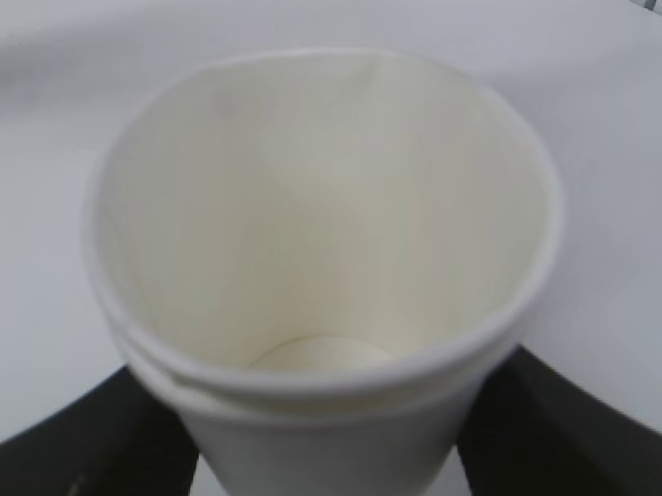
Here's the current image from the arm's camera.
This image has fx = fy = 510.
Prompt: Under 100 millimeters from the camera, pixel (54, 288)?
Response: No

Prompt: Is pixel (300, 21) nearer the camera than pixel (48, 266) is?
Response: No

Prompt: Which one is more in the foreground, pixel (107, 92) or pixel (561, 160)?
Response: Pixel (561, 160)

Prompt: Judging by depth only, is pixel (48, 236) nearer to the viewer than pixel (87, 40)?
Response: Yes

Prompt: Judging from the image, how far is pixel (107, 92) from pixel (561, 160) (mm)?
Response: 290 millimeters

